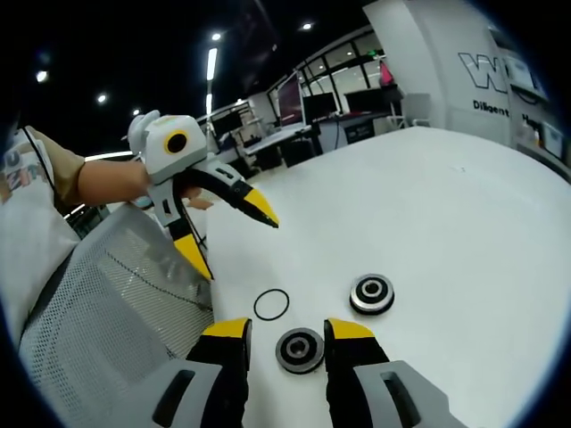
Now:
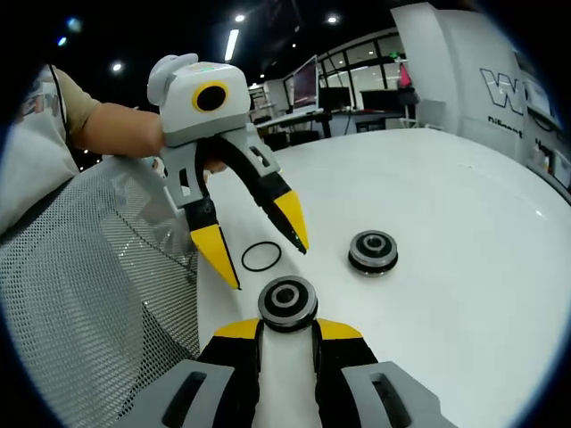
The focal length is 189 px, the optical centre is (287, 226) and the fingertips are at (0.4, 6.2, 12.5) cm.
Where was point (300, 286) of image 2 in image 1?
[309, 338]
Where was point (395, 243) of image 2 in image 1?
[391, 284]
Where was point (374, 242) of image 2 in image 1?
[371, 287]
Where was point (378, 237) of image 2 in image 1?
[375, 282]
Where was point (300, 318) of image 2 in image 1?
[311, 366]
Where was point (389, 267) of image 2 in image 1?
[387, 307]
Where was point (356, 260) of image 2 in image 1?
[357, 307]
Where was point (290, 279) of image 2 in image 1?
[300, 331]
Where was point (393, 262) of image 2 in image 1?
[390, 303]
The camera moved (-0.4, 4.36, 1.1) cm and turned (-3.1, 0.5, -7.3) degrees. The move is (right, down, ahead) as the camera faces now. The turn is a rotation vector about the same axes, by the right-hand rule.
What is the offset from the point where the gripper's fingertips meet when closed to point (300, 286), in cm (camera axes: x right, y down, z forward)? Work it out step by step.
Match in image 1: (309, 338)
Lens distortion: too large to triangulate
Estimated depth ≈ 13.1 cm
Right of the camera = (x - centre x) * depth / focal length = (300 - 287) * 13.1 / 189 = 0.9 cm
Down from the camera = (y - centre y) * depth / focal length = (286 - 226) * 13.1 / 189 = 4.2 cm
Offset = (right, down, depth) - fingertips = (0.9, 4.2, 13.1) - (0.4, 6.2, 12.5) = (0.5, -2.0, 0.6) cm
Is that point where the fingertips would close? no
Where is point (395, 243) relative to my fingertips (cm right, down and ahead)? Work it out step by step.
Match in image 1: (391, 284)
Lens distortion: too large to triangulate
Estimated depth ≈ 14.2 cm
Right of the camera ≈ 9.2 cm
Down from the camera ≈ 1.5 cm
Offset = (right, down, depth) - fingertips = (9.2, 1.5, 14.2) - (0.4, 6.2, 12.5) = (8.8, -4.7, 1.7) cm
Is that point where the fingertips would close? no
